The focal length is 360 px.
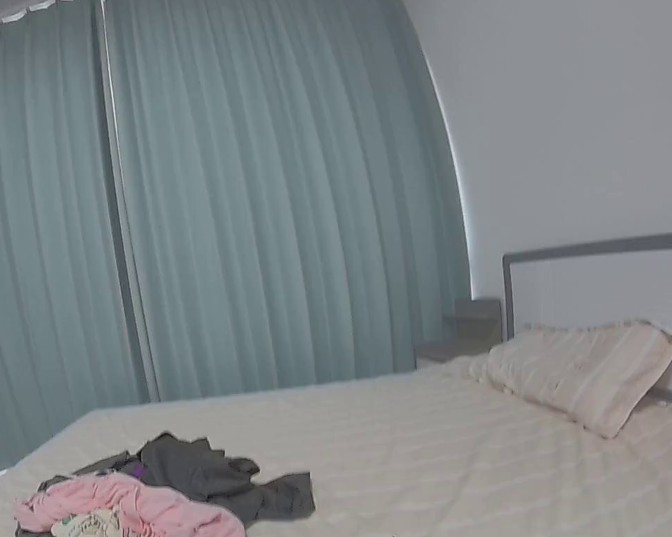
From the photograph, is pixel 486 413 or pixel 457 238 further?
pixel 457 238

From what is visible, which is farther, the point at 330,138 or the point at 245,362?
the point at 330,138

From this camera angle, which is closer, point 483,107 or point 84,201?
point 84,201

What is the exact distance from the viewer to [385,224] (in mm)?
1942

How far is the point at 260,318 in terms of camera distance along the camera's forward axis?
1.710 metres

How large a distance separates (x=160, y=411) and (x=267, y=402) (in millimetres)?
438

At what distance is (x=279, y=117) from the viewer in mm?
1838

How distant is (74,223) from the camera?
1.520m

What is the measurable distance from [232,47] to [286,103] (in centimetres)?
43.6

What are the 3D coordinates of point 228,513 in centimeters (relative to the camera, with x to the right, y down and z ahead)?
(-14.7, 37.2, 45.2)

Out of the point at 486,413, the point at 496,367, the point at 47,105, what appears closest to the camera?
the point at 486,413

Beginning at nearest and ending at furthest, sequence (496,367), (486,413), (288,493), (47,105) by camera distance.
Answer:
(288,493)
(486,413)
(496,367)
(47,105)

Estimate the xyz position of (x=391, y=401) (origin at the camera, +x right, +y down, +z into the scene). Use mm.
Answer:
(199, 421, 1173)

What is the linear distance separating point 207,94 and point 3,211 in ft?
4.085

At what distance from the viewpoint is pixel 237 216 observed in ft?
5.688

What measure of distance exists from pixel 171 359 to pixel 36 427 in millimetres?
914

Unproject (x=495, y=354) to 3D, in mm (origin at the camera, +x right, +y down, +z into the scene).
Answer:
(594, 280, 1322)

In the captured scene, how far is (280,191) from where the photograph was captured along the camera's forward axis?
180.0 cm

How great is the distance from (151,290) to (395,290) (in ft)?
4.005

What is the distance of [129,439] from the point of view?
90.5 cm

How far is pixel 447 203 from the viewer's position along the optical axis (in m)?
2.044

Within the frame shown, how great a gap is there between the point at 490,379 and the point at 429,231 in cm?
96.7

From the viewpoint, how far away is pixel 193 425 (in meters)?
1.032
